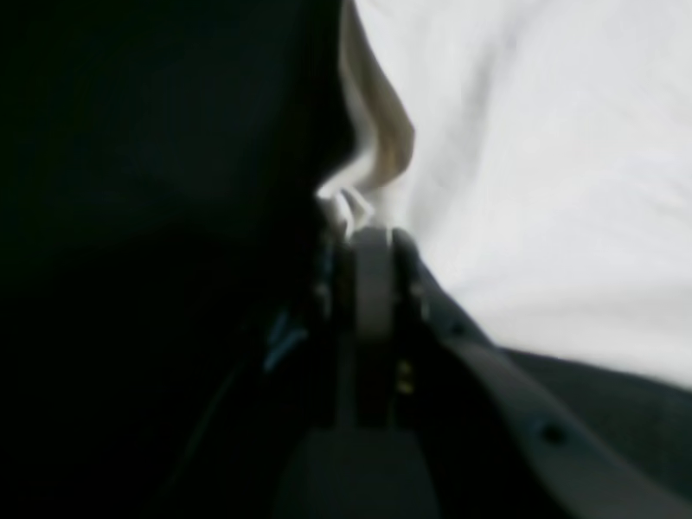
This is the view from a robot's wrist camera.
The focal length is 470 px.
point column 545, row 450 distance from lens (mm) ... 59
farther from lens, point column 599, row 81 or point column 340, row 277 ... point column 599, row 81
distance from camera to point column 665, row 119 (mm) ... 170
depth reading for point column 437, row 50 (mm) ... 148
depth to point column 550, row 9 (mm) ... 160
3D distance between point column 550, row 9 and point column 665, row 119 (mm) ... 59
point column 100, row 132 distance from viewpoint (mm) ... 126
